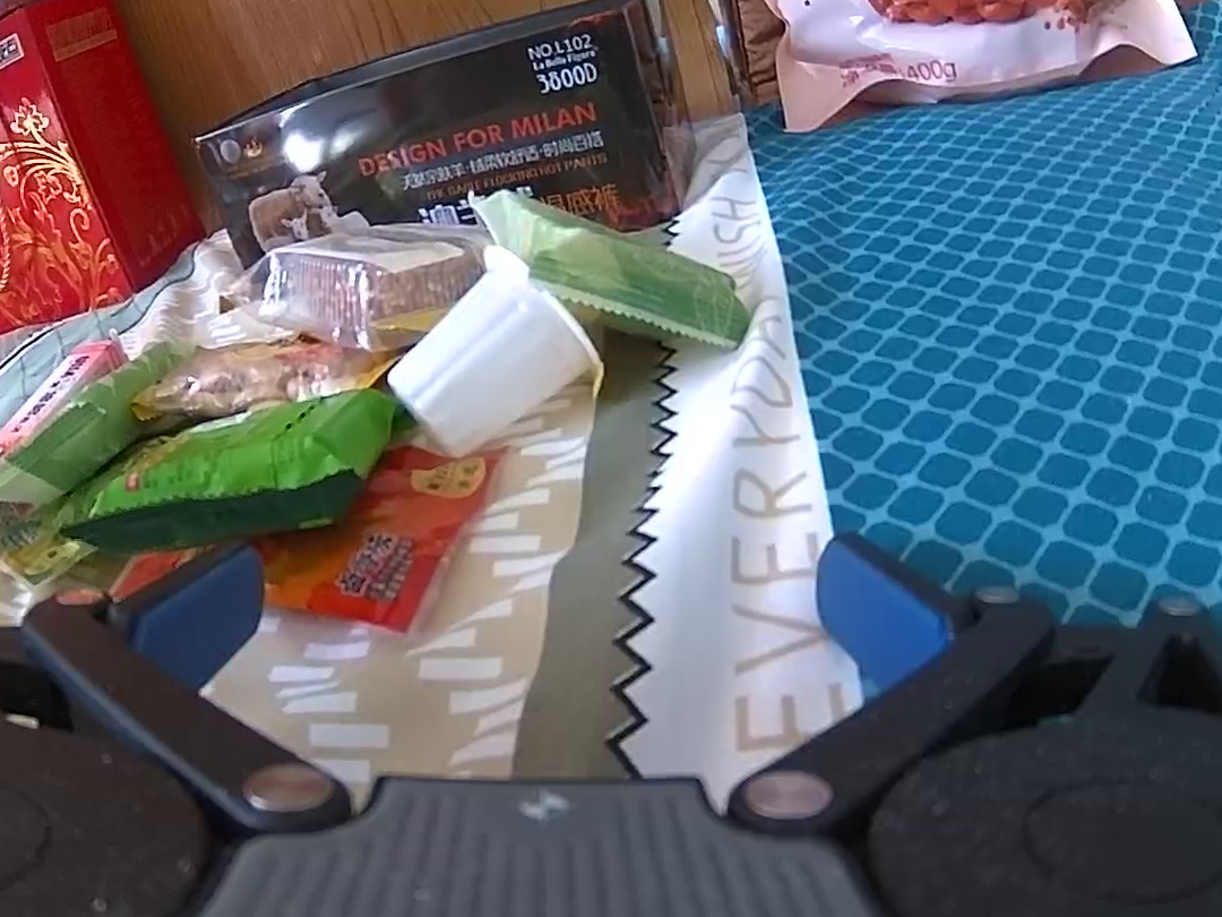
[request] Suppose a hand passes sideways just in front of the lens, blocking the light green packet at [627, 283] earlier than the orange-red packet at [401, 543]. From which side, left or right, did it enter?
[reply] right
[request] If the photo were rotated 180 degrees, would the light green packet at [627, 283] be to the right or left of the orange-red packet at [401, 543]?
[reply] left
